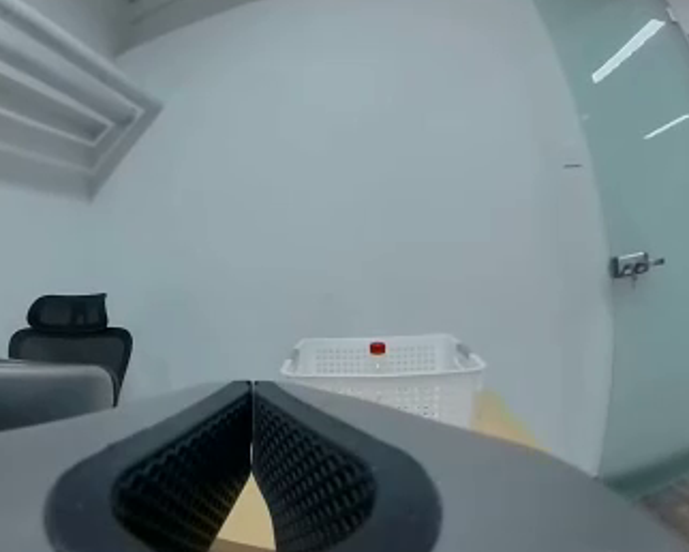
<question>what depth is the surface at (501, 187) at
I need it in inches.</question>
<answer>49.3 in</answer>
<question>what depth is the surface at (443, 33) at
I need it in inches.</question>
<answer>47.7 in</answer>
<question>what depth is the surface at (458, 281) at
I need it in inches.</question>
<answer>50.7 in</answer>
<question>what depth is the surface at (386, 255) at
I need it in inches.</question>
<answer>51.0 in</answer>
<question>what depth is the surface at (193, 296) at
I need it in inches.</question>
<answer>53.3 in</answer>
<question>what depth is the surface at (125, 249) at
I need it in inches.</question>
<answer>53.6 in</answer>
